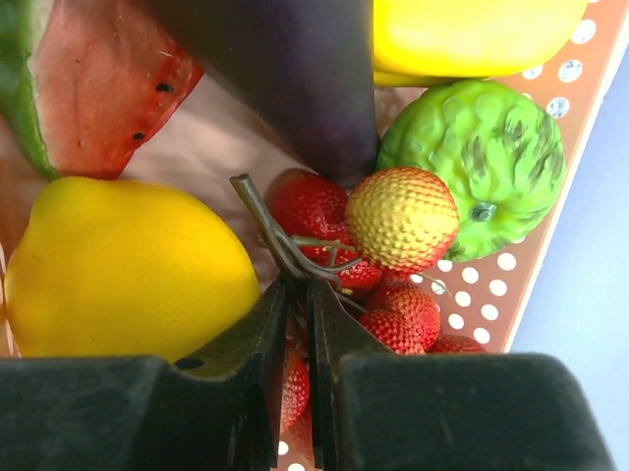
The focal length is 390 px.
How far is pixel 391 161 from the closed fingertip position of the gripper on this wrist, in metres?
0.061

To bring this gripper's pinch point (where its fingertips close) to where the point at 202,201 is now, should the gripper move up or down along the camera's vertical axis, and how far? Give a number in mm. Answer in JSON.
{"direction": "up", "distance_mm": 34}

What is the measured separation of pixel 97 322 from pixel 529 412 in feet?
0.308

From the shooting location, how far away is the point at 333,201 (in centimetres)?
15.3

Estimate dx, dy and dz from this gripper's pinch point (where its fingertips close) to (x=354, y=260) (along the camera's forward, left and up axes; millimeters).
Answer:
(7, -21, 10)

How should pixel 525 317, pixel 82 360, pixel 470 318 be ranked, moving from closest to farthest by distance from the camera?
pixel 82 360
pixel 470 318
pixel 525 317

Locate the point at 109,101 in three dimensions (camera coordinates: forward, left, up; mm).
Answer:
(105, 57, 38)

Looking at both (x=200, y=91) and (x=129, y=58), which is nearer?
(x=129, y=58)

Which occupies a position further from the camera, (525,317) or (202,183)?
(525,317)

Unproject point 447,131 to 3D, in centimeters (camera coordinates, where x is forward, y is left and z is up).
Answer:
(14.1, -4.8, 3.9)

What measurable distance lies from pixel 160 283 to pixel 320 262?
0.229 ft

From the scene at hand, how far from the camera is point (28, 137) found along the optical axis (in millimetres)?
98

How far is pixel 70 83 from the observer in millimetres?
94

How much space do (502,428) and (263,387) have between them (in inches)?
2.25

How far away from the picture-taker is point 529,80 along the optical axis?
0.175 metres

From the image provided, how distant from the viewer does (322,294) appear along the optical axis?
0.122 m

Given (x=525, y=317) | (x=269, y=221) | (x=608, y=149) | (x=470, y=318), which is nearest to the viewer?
(x=269, y=221)

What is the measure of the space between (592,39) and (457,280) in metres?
0.125

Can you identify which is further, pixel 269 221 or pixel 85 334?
pixel 269 221

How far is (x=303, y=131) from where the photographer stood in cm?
11.5

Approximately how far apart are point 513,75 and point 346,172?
0.099 m

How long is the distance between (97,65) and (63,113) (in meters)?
0.015

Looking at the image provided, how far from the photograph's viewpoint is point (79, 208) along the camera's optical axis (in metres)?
0.099

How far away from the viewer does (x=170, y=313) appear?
0.315ft

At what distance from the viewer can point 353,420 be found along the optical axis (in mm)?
30

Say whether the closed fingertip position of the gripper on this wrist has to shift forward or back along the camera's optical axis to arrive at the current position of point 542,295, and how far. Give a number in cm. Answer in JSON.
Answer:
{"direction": "forward", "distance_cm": 30.0}

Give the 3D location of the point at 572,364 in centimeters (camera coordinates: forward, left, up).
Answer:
(43.1, -28.9, -14.3)
